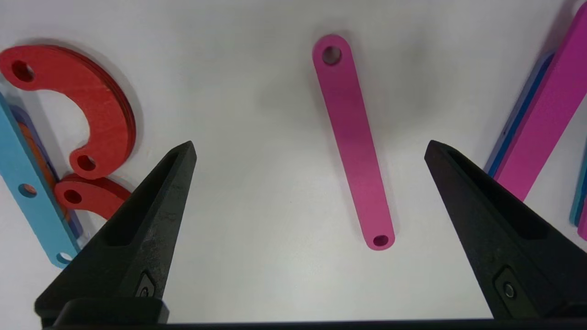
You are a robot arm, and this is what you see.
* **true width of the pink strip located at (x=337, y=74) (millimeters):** 18
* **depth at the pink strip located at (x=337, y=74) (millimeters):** 137
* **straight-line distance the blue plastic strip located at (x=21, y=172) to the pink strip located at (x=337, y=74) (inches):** 6.8
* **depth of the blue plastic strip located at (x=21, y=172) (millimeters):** 156
